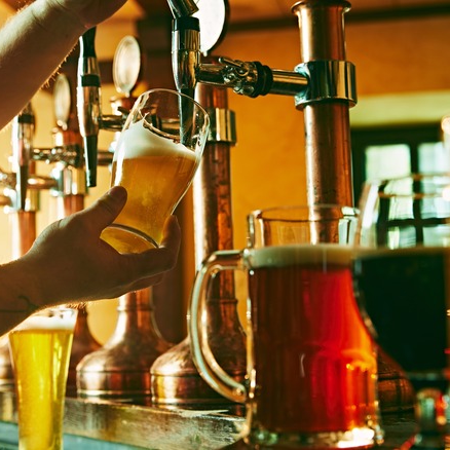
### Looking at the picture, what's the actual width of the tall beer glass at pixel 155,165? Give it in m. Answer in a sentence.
It's about 0.08 m across.

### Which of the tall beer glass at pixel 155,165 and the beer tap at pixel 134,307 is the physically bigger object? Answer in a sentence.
The beer tap is larger.

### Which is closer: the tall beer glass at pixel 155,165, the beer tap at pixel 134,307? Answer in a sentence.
The tall beer glass is closer.

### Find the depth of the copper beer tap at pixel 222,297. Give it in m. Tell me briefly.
About 1.60 m.

